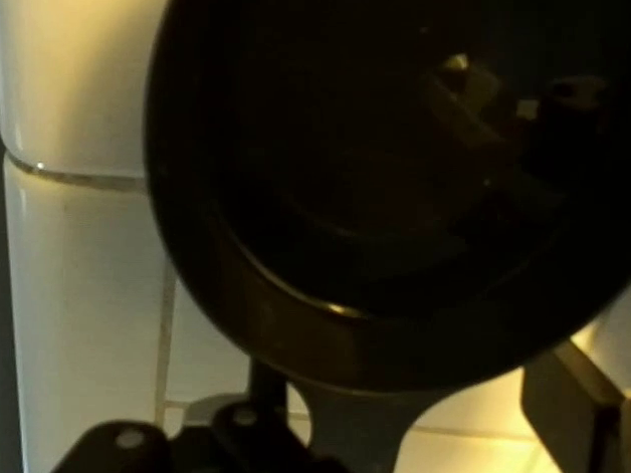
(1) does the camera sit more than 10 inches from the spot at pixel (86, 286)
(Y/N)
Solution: N
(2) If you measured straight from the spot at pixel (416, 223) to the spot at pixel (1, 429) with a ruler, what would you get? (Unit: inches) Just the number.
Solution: 7.9
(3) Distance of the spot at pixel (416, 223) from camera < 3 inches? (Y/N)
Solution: N
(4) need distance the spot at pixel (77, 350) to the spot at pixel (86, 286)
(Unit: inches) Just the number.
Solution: 0.8
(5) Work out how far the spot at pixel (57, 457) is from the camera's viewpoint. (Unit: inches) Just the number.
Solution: 8.2
